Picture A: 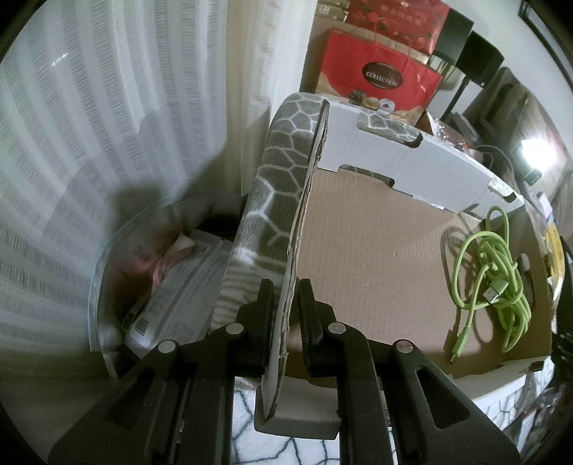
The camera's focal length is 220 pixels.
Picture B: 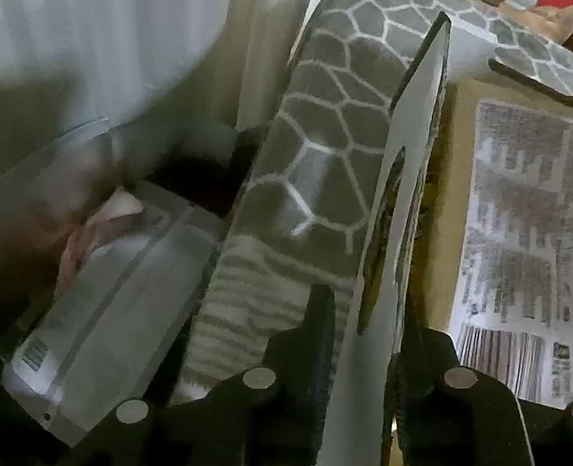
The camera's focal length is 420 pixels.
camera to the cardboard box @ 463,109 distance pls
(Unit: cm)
15.5 centimeters
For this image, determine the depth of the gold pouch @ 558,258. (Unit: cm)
13.4 centimeters
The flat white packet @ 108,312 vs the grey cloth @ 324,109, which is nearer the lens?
The grey cloth
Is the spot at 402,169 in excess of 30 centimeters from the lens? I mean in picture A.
No
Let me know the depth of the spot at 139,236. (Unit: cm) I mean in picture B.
47.3 centimeters
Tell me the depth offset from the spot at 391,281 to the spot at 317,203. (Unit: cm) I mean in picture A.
2.2 centimeters
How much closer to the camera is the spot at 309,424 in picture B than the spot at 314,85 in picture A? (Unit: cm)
41.2 centimeters
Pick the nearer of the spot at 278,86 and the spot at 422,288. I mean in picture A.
The spot at 422,288
